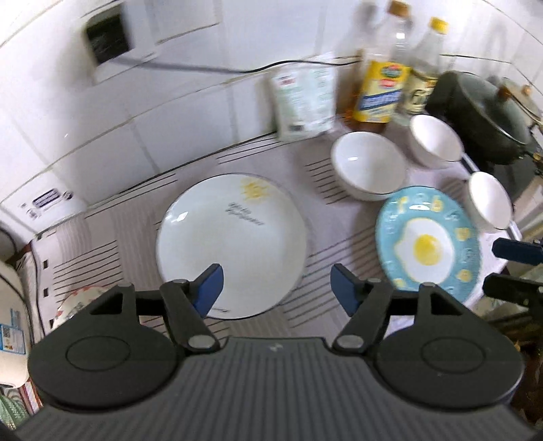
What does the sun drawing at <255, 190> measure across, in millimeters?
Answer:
38 millimeters
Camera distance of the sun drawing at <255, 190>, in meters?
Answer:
0.370 meters
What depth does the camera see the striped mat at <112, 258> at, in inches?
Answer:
14.0 inches
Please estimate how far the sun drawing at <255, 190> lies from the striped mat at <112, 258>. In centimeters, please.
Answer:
26.3 centimeters
